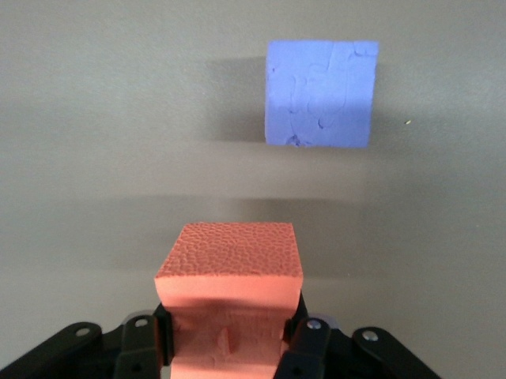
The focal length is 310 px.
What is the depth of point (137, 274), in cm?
27.5
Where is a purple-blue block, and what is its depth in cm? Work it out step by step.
Pixel: (320, 80)
Edge pixels: (265, 92), (372, 94)
Size in the image = sqrt((372 - 265)^2 + (94 - 92)^2) = 107 px
Physical size: about 6.1 cm
Depth = focal length * physical size / size in the image = 310 * 6.1 / 107 = 17.7 cm
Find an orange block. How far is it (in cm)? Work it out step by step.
Pixel: (229, 279)
Edge pixels: (160, 300), (298, 300)
Size in the image = 298 - 160 = 138 px
Physical size: about 5.5 cm
Depth = focal length * physical size / size in the image = 310 * 5.5 / 138 = 12.4 cm
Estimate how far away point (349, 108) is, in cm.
17.8
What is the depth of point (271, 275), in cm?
11.8
